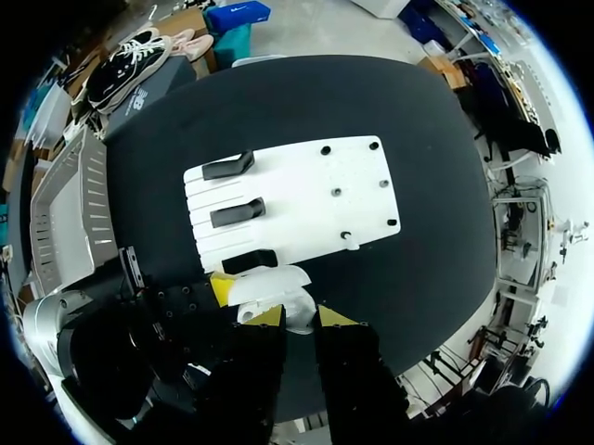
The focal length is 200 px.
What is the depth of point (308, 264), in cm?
27.1
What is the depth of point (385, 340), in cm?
30.9
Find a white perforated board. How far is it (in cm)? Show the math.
Pixel: (306, 218)
Edge pixels: (280, 146), (303, 259)
Size in pixels = sqrt((303 - 280)^2 + (259 - 146)^2) = 115 px
Physical size: about 15.7 cm
Distance = focal length * physical size / size in pixels = 200 * 15.7 / 115 = 27.3 cm
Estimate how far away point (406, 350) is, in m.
0.322
